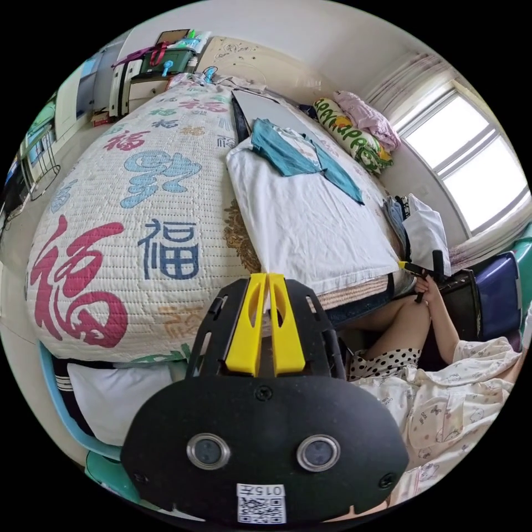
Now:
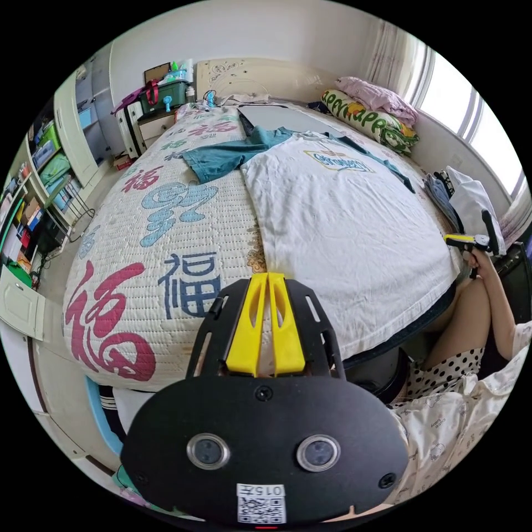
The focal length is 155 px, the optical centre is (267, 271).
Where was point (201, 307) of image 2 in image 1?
[179, 270]
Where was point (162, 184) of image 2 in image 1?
[146, 149]
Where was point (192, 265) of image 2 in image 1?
[172, 231]
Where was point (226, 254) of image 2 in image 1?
[204, 227]
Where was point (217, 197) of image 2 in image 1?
[200, 174]
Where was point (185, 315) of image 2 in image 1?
[163, 276]
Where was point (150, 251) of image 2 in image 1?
[130, 213]
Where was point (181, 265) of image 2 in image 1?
[162, 230]
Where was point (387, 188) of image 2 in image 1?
[348, 199]
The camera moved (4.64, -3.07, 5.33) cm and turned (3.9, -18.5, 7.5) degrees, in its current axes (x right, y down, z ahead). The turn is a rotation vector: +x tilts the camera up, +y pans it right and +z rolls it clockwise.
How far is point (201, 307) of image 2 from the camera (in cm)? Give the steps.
Same point in image 1: (179, 270)
Lens distortion: too large to triangulate
Depth ≈ 26.2 cm
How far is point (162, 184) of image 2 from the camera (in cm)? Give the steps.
Same point in image 1: (146, 149)
Lens distortion: too large to triangulate
Depth ≈ 43.7 cm
